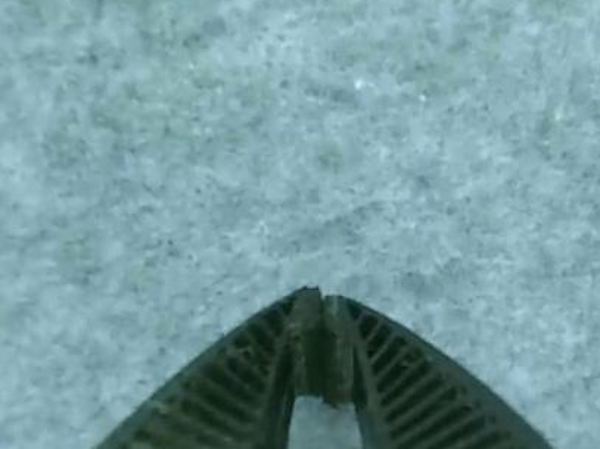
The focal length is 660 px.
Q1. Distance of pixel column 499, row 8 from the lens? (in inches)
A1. approximately 4.6 in

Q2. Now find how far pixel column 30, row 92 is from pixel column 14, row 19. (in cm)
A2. approximately 1.4 cm

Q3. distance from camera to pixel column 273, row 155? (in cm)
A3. approximately 12.8 cm

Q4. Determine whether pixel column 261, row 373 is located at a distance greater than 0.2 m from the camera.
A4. no

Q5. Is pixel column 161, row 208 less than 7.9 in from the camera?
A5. yes

